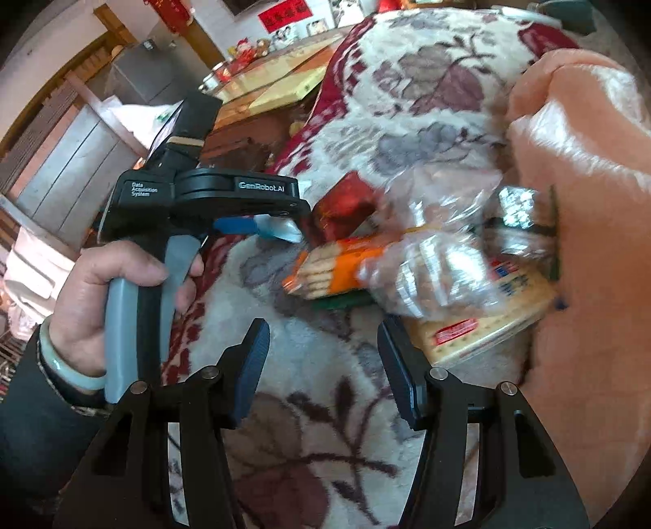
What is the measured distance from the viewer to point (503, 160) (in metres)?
0.197

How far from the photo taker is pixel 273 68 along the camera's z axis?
0.764 m

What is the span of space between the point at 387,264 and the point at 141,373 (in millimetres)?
149

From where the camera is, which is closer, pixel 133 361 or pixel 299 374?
pixel 133 361

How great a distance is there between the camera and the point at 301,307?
0.187 m

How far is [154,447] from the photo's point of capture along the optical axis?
47 millimetres

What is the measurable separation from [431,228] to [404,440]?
0.130m

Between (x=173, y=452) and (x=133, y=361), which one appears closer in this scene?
(x=133, y=361)

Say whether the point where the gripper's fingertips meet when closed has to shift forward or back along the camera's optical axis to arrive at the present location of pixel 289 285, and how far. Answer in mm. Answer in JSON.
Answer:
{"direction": "forward", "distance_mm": 20}

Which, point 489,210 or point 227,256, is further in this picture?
point 227,256

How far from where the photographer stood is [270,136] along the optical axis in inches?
25.16

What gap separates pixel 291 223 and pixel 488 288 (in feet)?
0.528

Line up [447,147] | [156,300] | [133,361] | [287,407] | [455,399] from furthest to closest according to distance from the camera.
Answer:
[447,147], [287,407], [156,300], [133,361], [455,399]

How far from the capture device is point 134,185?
96 mm

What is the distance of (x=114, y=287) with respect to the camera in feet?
0.355

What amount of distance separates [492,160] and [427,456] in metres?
0.272

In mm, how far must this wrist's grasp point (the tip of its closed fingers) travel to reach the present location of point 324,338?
52

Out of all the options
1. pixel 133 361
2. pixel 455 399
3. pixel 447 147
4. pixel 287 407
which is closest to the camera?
pixel 455 399

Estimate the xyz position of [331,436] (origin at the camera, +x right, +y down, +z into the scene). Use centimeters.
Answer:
(0.6, 11.5, 14.2)

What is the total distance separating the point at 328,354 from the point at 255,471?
0.383 ft

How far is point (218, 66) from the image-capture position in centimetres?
114.1

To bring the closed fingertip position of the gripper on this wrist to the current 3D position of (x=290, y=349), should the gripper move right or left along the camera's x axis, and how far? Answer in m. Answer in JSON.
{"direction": "left", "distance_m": 0.026}

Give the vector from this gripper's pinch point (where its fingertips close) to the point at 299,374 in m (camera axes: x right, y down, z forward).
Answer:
(-0.018, 0.042, 0.043)

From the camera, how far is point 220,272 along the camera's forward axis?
0.874ft

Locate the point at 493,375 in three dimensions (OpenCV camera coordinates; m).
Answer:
(0.111, 0.071, 0.124)

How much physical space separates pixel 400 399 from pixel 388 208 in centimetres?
10.7

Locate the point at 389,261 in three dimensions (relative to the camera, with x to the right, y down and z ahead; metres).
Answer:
(0.031, -0.003, 0.114)
